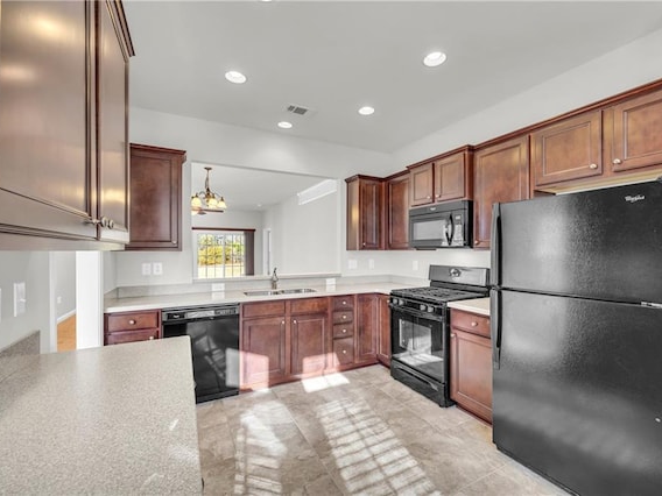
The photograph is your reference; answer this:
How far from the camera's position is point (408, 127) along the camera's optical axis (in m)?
3.69

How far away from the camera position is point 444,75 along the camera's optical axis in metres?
2.59

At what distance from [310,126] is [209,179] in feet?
6.34

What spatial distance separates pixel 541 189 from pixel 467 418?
6.20ft

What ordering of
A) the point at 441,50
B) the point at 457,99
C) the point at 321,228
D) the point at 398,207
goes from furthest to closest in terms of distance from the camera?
the point at 321,228
the point at 398,207
the point at 457,99
the point at 441,50

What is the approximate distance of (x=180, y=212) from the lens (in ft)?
10.2

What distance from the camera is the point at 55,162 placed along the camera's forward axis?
0.73 meters

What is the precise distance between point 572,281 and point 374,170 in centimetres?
315

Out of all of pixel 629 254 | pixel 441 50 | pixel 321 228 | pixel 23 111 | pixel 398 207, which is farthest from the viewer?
pixel 321 228

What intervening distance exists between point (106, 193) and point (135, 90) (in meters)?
2.33

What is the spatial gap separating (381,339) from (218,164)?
262 cm

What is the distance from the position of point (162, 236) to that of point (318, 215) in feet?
9.03

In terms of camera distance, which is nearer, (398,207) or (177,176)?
(177,176)

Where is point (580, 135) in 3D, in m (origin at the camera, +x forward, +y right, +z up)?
(2.13, 1.68, 0.76)

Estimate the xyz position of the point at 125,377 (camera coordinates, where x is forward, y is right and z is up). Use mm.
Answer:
(1232, -744, -471)

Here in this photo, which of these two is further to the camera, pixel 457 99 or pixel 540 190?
pixel 457 99

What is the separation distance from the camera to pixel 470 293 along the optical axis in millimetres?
3109

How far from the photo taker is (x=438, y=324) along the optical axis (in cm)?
278

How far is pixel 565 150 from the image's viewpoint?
223 centimetres

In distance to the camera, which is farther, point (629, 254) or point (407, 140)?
point (407, 140)

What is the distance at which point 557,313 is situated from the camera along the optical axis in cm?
178

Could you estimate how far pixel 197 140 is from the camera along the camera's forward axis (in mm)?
3511

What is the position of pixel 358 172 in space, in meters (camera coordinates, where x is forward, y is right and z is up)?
(4.42, 0.38, 1.01)
